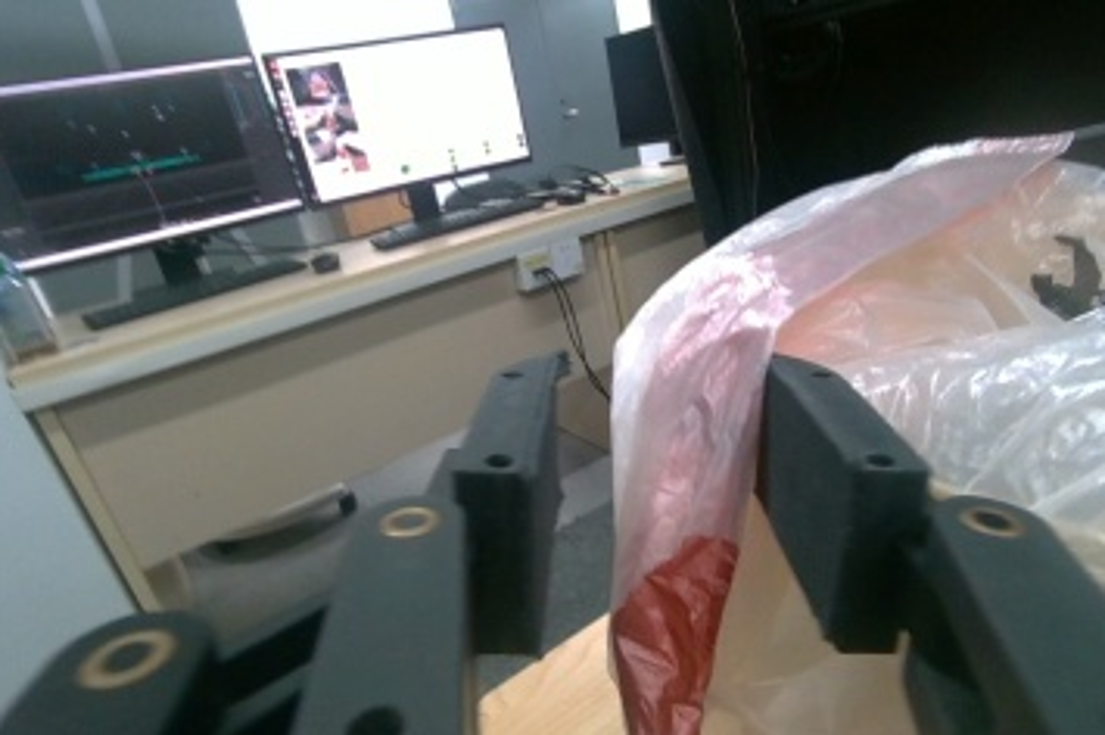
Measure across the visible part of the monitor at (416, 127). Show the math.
Actual span ≈ 58.4 cm
Endpoints: (292, 143), (520, 114)
Span in the image = sqrt((520 - 292)^2 + (143 - 114)^2) = 230 px
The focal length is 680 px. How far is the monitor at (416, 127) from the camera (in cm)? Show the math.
Distance from the camera = focal length * actual span / span in the image = 680 * 58.4 / 230 = 172.7 cm
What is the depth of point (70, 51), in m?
1.591
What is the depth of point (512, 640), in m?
0.081
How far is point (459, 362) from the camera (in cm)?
150.4
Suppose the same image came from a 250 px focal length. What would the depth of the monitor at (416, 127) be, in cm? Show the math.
Distance from the camera = focal length * actual span / span in the image = 250 * 58.4 / 230 = 63.5 cm
